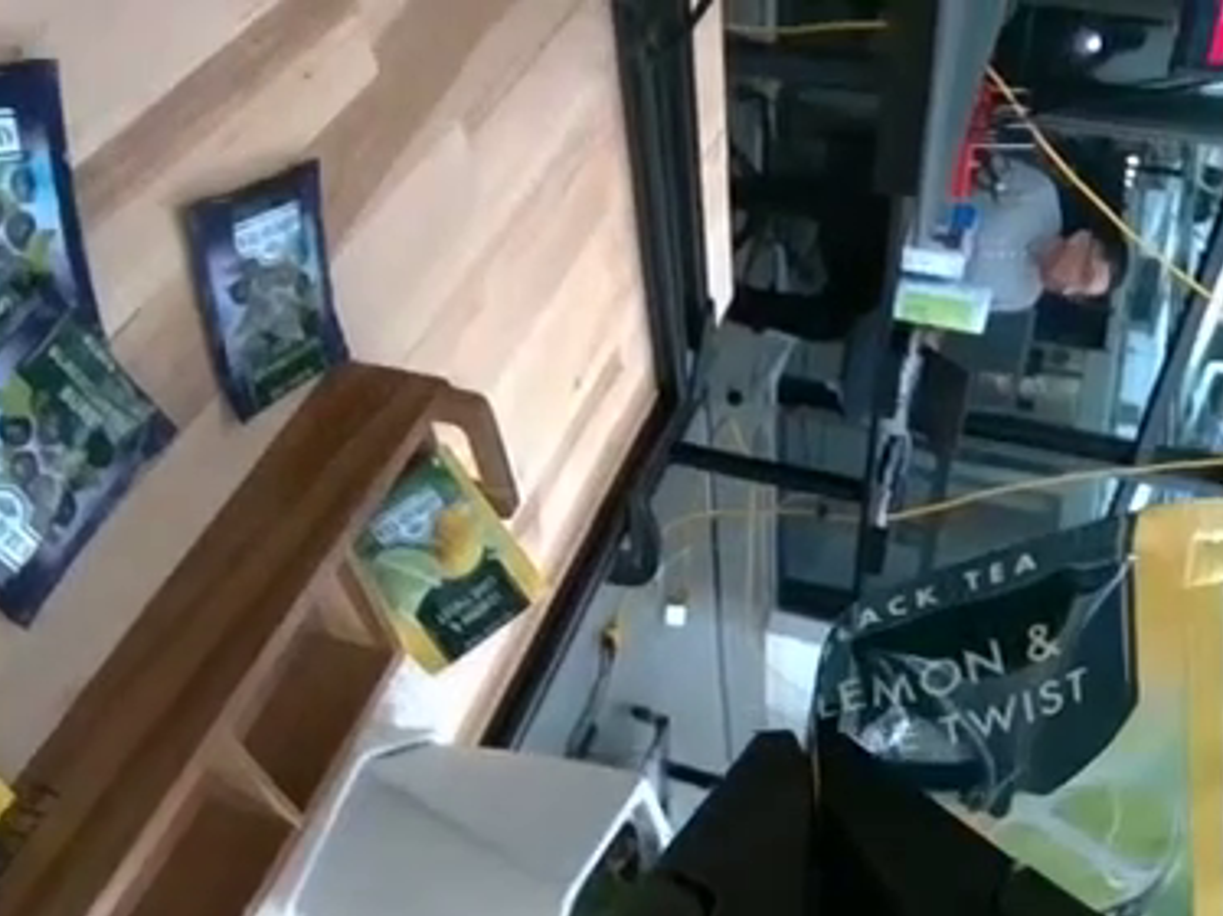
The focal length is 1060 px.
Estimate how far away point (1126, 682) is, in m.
0.114
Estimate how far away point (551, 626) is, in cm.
69.2
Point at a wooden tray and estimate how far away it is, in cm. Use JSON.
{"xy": [178, 780], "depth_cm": 31.3}
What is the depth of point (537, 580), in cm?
45.3
